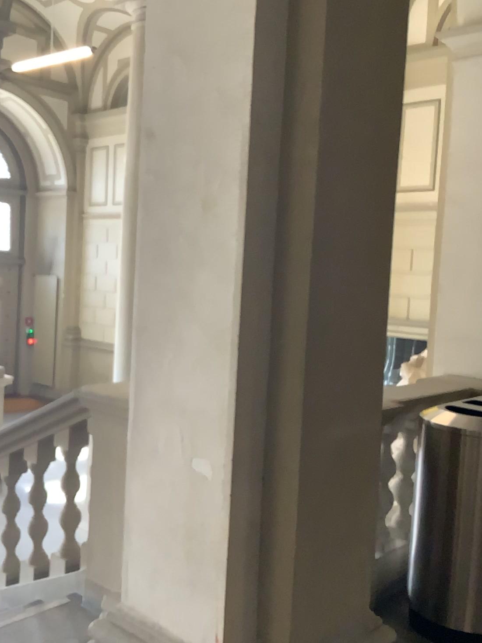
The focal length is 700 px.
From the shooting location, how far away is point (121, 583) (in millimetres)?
2764

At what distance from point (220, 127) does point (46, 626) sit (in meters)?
2.24

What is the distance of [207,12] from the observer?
2.41 m

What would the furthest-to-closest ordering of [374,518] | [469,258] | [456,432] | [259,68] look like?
[469,258] → [456,432] → [374,518] → [259,68]

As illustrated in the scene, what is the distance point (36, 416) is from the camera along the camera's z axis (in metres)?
3.65

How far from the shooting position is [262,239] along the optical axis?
2440 millimetres

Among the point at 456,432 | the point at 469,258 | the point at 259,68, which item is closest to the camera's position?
the point at 259,68

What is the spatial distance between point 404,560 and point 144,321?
6.22 feet

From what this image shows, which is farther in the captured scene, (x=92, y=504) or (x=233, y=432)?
(x=92, y=504)

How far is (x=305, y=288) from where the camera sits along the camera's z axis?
2.41 m

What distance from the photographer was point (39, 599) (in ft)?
10.9

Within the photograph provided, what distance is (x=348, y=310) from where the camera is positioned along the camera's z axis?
2606mm

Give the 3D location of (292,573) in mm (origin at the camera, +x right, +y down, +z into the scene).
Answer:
(177, 867, 2452)

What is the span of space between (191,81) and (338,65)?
1.69ft

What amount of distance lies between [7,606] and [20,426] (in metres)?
0.90

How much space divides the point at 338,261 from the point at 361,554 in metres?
1.14

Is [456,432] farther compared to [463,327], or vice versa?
[463,327]

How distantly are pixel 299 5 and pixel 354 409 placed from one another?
146cm

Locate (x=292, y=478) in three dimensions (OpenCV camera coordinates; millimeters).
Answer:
(178, 542, 2452)

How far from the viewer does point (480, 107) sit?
4.44 metres

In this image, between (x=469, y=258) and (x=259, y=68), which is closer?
(x=259, y=68)

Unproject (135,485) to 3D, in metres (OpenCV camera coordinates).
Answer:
(-0.41, 0.63, 2.70)

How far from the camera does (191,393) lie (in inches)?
98.5
